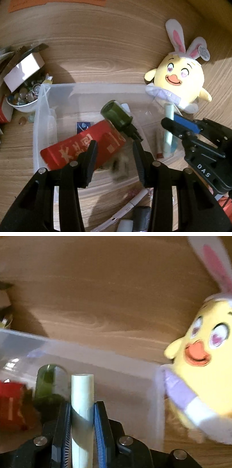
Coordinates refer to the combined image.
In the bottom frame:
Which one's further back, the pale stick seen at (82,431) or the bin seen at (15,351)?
the bin
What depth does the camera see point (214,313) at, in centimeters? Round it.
18 cm
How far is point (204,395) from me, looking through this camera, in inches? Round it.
6 in
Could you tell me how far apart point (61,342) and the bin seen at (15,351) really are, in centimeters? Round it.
8 cm
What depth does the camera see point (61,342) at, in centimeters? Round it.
20 cm
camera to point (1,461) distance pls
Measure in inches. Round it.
2 in
